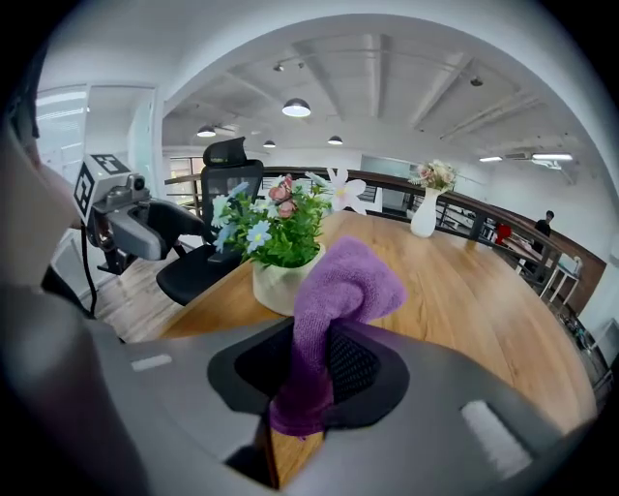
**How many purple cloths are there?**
One

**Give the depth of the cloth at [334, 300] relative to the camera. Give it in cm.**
approx. 9.4 cm

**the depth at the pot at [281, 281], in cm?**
approx. 17.9 cm

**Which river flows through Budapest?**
The Danube flows through Budapest.

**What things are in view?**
Purple cloth, potted flowers, white vase, wooden table, office chair, ceiling lamps, gripper

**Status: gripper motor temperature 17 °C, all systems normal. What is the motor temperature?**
17 °C

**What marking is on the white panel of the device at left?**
It has a black and white square marker pattern.

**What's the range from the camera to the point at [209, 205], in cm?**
approx. 85.0 cm

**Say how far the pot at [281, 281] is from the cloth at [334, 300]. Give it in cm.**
approx. 10.1 cm

